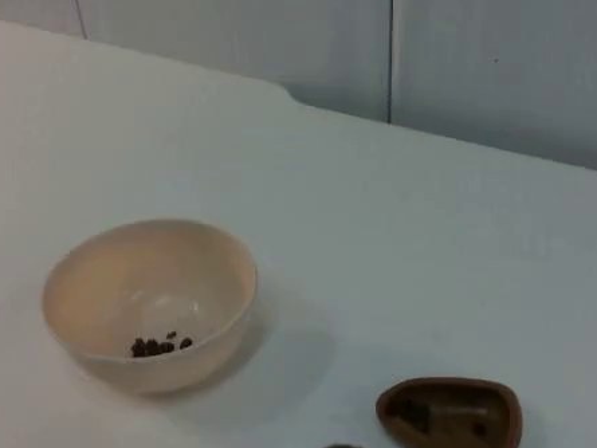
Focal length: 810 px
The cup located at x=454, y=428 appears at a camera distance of 52.6 cm.
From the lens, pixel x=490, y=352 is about 59.0 cm away.
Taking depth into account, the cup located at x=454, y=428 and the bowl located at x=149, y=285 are 25.5 cm apart.
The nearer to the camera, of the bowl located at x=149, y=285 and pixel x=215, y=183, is the bowl located at x=149, y=285.
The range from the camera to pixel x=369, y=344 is 60.2 cm.
